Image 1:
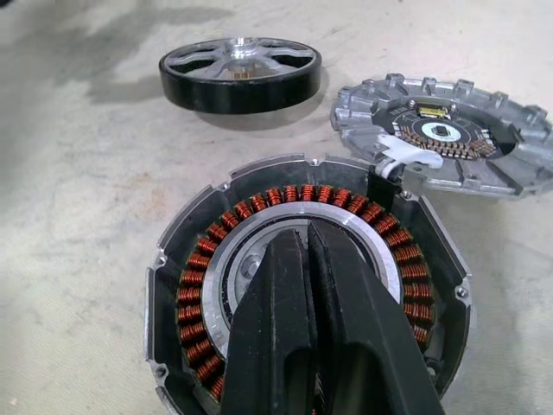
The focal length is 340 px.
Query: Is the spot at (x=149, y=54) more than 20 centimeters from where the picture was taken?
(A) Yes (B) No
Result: (A)
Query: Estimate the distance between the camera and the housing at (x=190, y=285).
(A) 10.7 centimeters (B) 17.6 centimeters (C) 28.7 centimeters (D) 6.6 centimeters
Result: (A)
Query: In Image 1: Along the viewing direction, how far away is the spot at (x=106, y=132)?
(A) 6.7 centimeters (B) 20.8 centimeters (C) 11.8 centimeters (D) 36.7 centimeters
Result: (B)
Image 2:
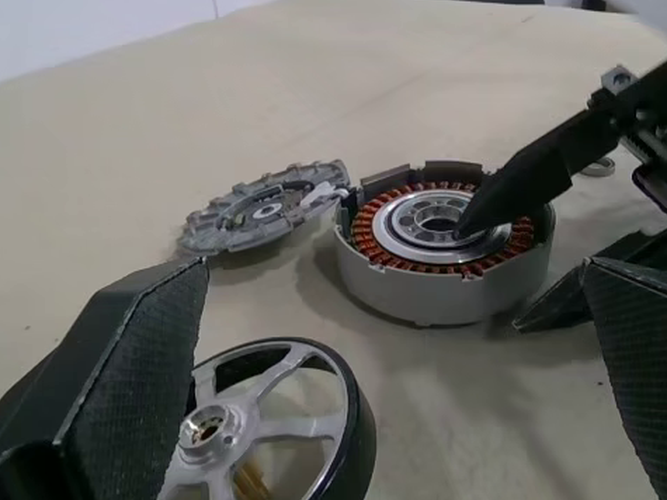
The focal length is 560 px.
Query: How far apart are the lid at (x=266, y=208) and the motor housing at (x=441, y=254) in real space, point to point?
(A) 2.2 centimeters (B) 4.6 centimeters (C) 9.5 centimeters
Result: (C)
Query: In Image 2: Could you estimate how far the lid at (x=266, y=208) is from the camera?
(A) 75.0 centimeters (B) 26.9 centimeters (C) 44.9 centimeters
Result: (B)
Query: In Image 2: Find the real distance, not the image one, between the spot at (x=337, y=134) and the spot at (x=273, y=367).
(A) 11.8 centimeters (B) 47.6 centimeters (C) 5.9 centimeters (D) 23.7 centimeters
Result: (D)
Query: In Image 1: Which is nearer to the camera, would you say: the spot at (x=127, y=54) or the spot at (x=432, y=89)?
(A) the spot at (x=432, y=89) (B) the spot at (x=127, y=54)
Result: (A)
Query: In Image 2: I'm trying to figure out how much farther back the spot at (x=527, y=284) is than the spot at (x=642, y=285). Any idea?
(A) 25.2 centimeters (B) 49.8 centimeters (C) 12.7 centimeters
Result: (C)
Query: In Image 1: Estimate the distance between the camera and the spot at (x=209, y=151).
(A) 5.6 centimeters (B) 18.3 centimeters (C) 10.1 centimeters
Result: (B)
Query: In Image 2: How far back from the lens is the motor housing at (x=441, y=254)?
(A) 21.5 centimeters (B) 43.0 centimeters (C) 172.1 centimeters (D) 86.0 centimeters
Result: (A)
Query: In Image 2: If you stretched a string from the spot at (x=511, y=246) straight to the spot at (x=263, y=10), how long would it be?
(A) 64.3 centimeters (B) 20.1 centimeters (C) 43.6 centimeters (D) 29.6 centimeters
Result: (A)
